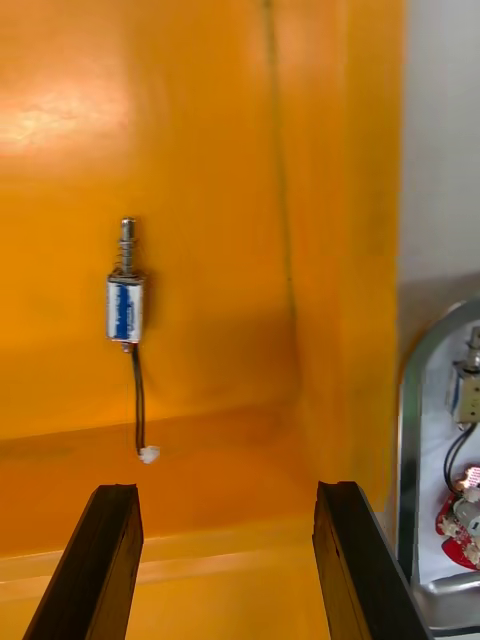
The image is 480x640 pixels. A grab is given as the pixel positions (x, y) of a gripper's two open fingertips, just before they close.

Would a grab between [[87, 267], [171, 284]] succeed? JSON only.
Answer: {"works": true}

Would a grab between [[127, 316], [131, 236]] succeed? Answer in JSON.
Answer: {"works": false, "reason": "too_narrow"}

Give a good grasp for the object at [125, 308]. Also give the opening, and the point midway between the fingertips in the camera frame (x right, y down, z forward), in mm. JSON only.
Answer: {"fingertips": [[86, 273], [172, 282]], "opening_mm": 38, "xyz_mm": [-45, -14, 174]}

